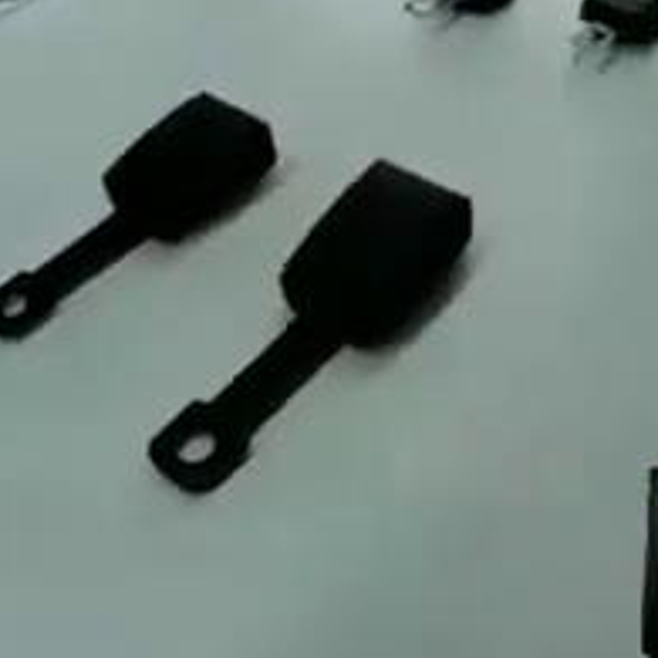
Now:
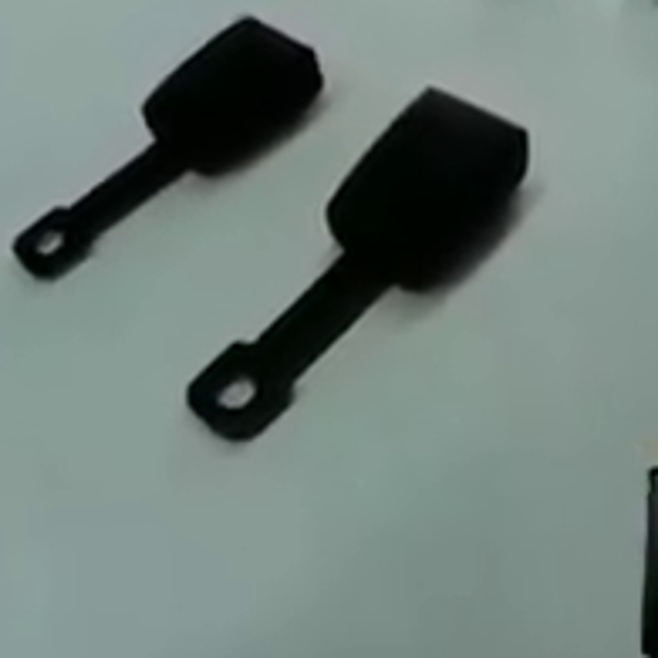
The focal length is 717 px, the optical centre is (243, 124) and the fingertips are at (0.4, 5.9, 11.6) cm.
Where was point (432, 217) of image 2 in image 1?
[381, 282]
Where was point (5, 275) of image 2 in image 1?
out of view
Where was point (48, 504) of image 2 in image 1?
[15, 556]
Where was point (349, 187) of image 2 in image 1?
[301, 254]
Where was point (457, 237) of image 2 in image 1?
[405, 301]
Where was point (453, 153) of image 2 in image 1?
[401, 222]
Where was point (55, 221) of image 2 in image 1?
[19, 284]
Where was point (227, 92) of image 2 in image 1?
[184, 164]
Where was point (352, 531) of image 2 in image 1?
[312, 580]
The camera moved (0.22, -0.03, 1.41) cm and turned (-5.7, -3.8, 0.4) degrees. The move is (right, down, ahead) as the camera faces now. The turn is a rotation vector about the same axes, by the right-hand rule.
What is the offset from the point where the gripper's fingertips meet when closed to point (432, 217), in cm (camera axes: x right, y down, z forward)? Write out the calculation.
In image 1: (381, 282)
Lens distortion: small
Corrected for the turn = (381, 282) rotated by (5.7, 3.8, -0.4) degrees = (429, 209)
Shift in y = 209 − 217 = -8 px, too small to triangulate
Estimated depth ≈ 24.4 cm
Right of the camera ≈ 6.6 cm
Down from the camera ≈ 3.3 cm
From the fingertips = (right, down, depth) − fingertips = (6.6, 3.3, 24.4) − (0.4, 5.9, 11.6) = (6.2, -2.6, 12.8) cm
If I closed now, would that point be between the fingertips? no
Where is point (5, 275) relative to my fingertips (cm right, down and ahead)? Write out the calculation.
In image 1: out of view, so can't triangulate
Estimated depth ≈ 29.7 cm
Right of the camera ≈ -10.4 cm
Down from the camera ≈ 6.6 cm
From the fingertips = (right, down, depth) − fingertips = (-10.4, 6.6, 29.7) − (0.4, 5.9, 11.6) = (-10.8, 0.7, 18.1) cm
If I closed now, would that point be between the fingertips? no
